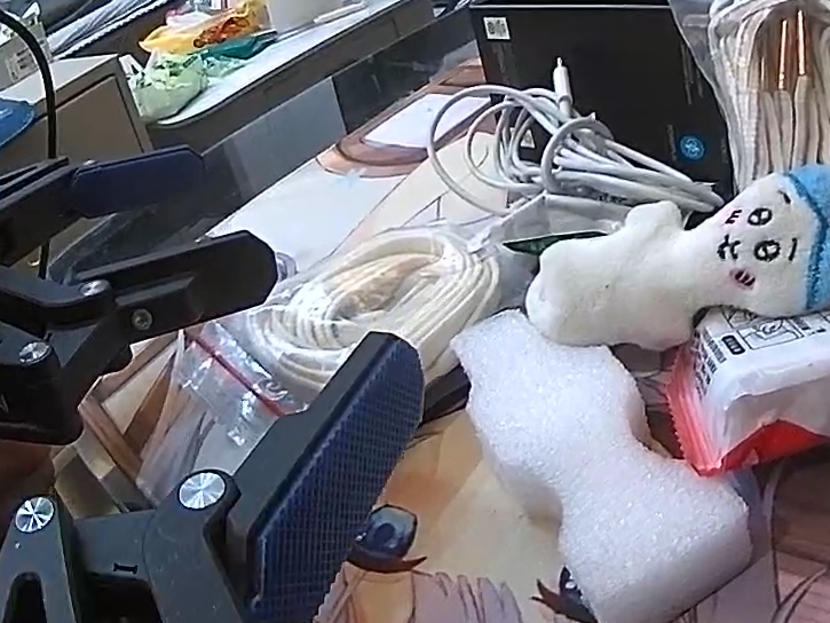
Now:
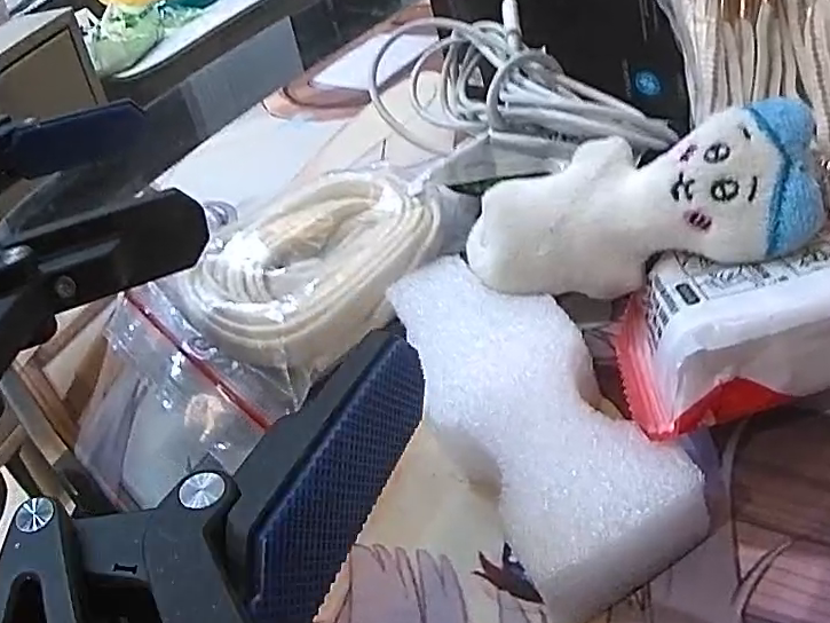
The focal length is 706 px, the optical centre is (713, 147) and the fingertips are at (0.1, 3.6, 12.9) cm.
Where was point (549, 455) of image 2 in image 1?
[606, 490]
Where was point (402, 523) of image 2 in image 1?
[464, 554]
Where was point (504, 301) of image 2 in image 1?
[563, 352]
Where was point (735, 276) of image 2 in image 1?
[777, 329]
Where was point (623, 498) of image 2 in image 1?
[674, 528]
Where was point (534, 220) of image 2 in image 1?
[590, 278]
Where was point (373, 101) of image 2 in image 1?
[429, 160]
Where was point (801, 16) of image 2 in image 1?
out of view
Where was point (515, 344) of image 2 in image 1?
[574, 390]
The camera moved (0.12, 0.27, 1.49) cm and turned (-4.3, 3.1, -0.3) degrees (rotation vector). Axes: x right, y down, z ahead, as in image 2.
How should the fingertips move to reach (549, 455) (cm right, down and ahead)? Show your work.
Same point in image 1: (606, 490)
Lens distortion: too large to triangulate
Estimated depth ≈ 12.0 cm
Right of the camera ≈ -3.0 cm
Down from the camera ≈ 5.7 cm
Offset = (right, down, depth) − fingertips = (-3.0, 5.7, 12.0) − (0.1, 3.6, 12.9) = (-3.1, 2.1, -0.9) cm
Is that point where the fingertips would close? maybe
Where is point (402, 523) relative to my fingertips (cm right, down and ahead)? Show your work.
Same point in image 1: (464, 554)
Lens distortion: too large to triangulate
Estimated depth ≈ 12.8 cm
Right of the camera ≈ -6.8 cm
Down from the camera ≈ 8.3 cm
Offset = (right, down, depth) − fingertips = (-6.8, 8.3, 12.8) − (0.1, 3.6, 12.9) = (-6.9, 4.7, -0.1) cm
Is that point where the fingertips would close? no
